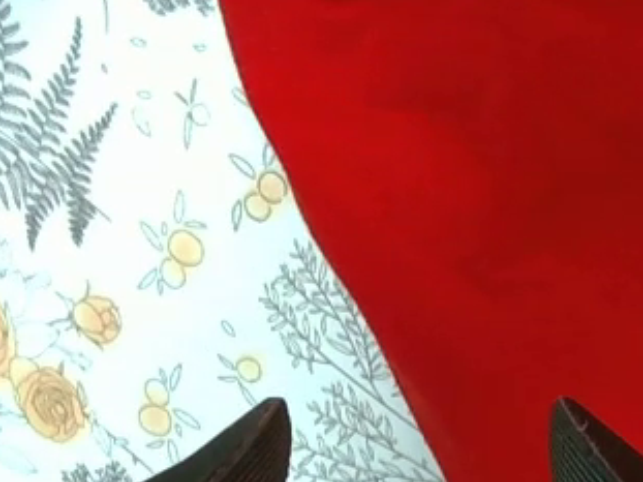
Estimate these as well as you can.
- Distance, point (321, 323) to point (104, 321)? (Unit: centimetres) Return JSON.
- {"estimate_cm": 7.9}
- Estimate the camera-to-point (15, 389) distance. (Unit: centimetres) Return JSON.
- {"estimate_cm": 30.0}
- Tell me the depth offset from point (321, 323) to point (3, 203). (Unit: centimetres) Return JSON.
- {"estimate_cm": 4.2}
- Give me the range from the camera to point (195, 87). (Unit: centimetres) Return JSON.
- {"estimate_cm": 25.4}
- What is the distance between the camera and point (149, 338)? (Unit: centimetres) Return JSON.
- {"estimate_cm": 27.3}
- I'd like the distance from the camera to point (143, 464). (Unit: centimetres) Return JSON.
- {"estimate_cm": 28.2}
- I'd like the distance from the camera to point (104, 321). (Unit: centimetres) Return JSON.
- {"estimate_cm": 28.0}
